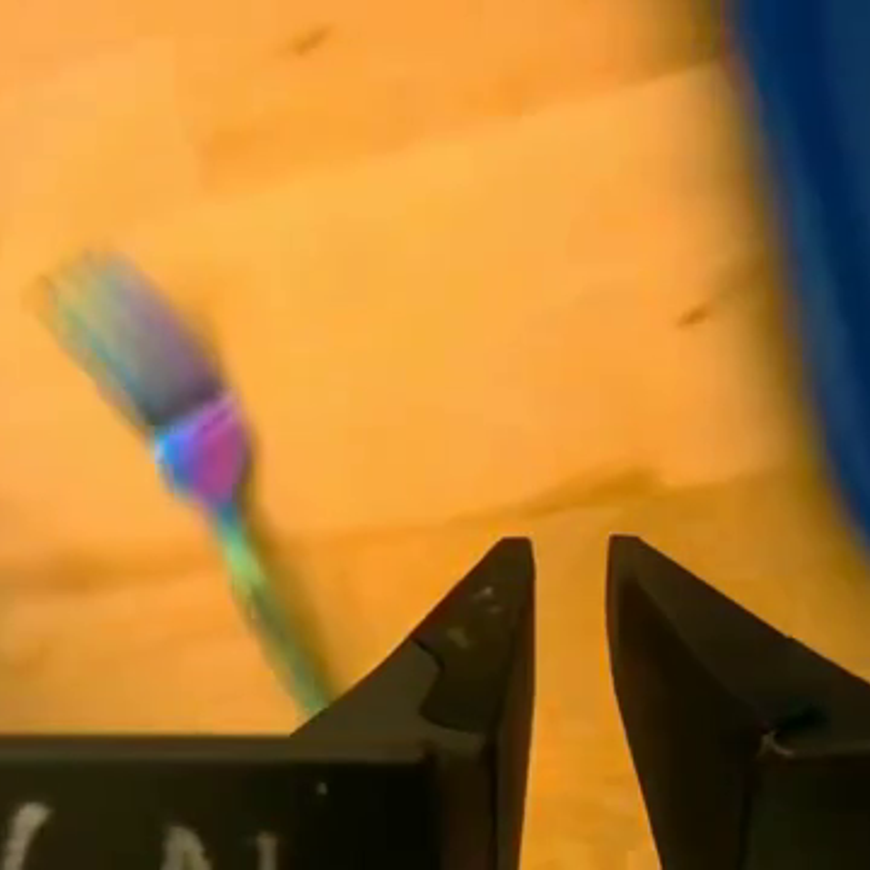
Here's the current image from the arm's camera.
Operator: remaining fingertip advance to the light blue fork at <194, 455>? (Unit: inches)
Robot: 3.3 in.
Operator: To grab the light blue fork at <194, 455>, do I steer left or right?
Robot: Left.
